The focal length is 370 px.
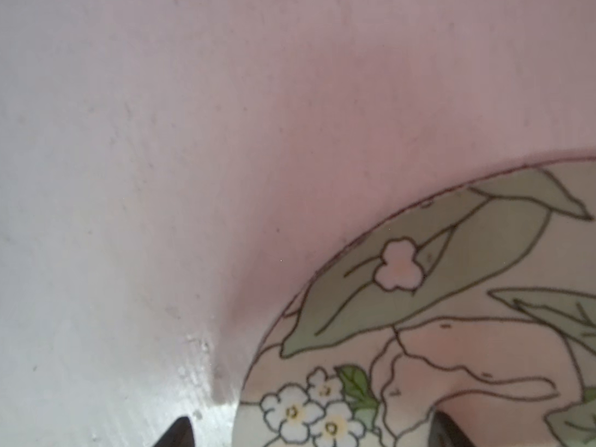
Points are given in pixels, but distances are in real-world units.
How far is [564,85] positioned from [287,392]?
0.09 meters

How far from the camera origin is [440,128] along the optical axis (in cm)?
7.7

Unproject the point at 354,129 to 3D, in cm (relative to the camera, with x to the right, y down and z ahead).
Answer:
(1.3, -1.9, 8.0)

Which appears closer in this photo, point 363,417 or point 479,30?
point 479,30

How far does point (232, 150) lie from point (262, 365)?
53 mm

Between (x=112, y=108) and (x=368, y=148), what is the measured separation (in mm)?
60

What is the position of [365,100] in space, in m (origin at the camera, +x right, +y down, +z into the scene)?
(0.015, -0.025, 0.078)

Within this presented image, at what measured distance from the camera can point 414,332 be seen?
0.292 ft

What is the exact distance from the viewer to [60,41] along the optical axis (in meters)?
0.09

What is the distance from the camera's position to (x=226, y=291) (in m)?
0.10

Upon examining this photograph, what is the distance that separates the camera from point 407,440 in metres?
0.10

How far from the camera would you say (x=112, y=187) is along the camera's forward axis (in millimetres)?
93

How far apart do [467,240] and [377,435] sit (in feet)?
0.18

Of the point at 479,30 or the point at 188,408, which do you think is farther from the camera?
the point at 188,408

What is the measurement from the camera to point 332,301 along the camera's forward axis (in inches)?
3.57

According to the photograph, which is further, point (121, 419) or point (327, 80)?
point (121, 419)

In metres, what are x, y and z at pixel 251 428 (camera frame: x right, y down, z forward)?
(-0.013, 0.054, 0.104)

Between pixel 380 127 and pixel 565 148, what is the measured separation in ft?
0.13

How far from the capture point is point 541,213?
77 mm

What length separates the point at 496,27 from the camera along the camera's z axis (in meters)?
0.07

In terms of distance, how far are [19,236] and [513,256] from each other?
12.4cm
